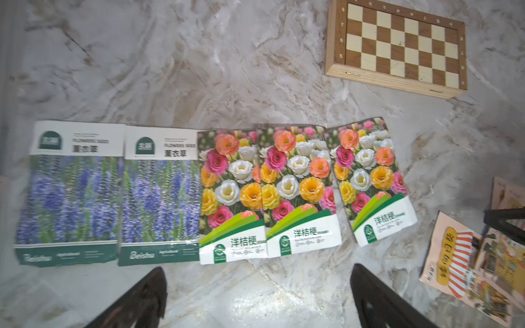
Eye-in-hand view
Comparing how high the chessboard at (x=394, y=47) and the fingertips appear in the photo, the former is higher.
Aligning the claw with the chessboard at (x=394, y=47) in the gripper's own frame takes 0.221 meters to the right and 0.121 meters up.
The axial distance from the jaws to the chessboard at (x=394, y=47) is 0.291 meters.
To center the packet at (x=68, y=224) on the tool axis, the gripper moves 0.240 meters to the left and 0.072 meters down.
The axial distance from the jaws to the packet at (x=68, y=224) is 0.115 meters.
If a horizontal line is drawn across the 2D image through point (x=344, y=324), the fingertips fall above it.
